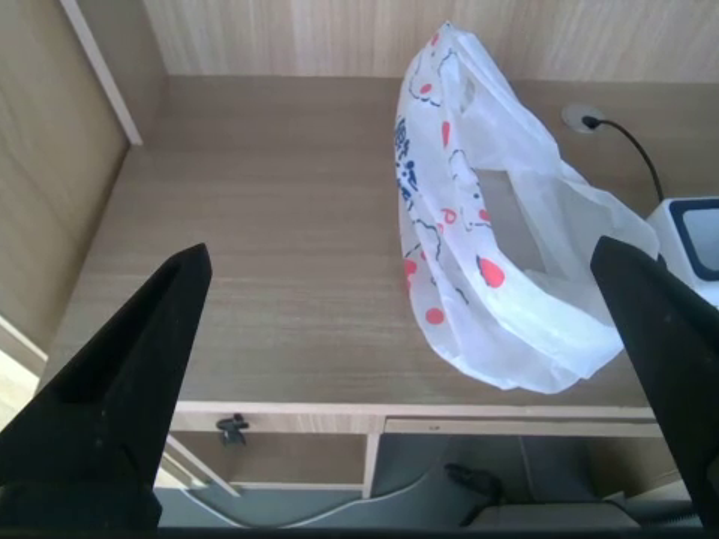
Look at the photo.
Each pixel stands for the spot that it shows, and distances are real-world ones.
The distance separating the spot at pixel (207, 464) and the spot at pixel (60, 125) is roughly 497 mm.
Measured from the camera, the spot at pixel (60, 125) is 448 mm away.
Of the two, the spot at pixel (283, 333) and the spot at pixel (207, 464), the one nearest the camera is the spot at pixel (283, 333).
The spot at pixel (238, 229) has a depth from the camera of 489 mm.
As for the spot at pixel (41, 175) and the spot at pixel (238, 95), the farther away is the spot at pixel (238, 95).
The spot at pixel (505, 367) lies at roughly 373 mm from the camera.
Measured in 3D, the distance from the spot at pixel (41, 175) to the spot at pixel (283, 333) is 249 mm.
